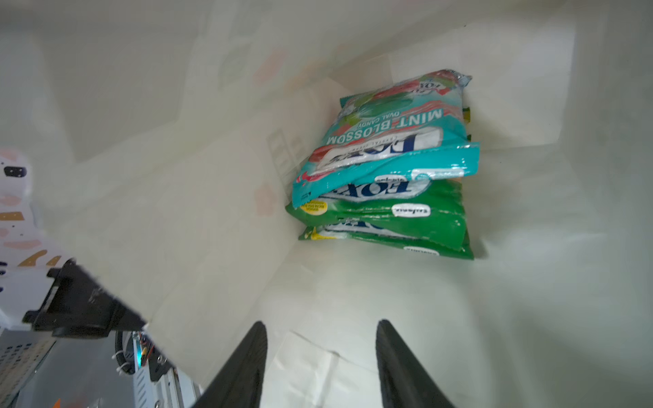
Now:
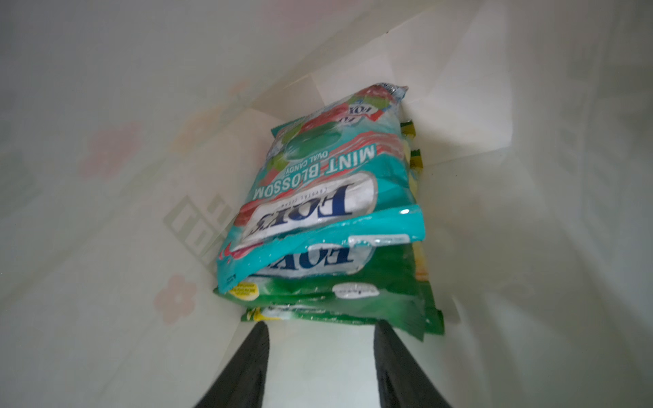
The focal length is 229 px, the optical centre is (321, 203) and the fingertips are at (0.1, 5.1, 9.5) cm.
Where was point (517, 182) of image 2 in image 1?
[555, 170]
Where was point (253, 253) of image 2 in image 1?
[329, 176]
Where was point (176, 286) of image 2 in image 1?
[266, 191]
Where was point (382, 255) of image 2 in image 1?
[436, 188]
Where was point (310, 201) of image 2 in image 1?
[381, 145]
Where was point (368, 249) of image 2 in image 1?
[426, 183]
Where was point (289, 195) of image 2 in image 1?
[361, 142]
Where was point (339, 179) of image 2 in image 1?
[408, 131]
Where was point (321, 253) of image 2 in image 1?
[382, 187]
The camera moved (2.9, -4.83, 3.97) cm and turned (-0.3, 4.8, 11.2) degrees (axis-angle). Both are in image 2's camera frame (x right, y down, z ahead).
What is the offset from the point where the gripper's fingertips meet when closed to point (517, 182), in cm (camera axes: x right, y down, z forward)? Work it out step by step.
In image 1: (555, 170)
Lens distortion: small
Corrected for the turn = (555, 170) rotated by (0.3, -4.8, -11.2) degrees = (509, 132)
Disparity in y = 132 - 182 = -50 px
Pixels from centre = 132 - 203 = -71 px
Depth = (focal length * move down - pixels from centre * move ahead) / disparity = (229 * (-4.83) - (-71) * 3.97) / (-50) = (-1106.07 - (-281.87)) / (-50) = -824.2 / (-50) = 16.5 cm
Right of the camera ~ 14.2 cm
Down from the camera ~ -1.4 cm
From the fingertips = (right, down, depth) - fingertips = (14.2, -1.4, 16.5) - (0.1, 5.1, 9.5) = (14.1, -6.5, 7.0) cm
Between the fingers? no
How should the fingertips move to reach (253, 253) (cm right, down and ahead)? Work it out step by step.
In image 1: (329, 176)
Lens distortion: small, but non-square pixels can throw off triangulation
Depth by eye ~ 15.3 cm
Right of the camera ~ -4.6 cm
Down from the camera ~ 3.1 cm
From the fingertips = (right, down, depth) - fingertips = (-4.6, 3.1, 15.3) - (0.1, 5.1, 9.5) = (-4.7, -2.0, 5.8) cm
Between the fingers? no
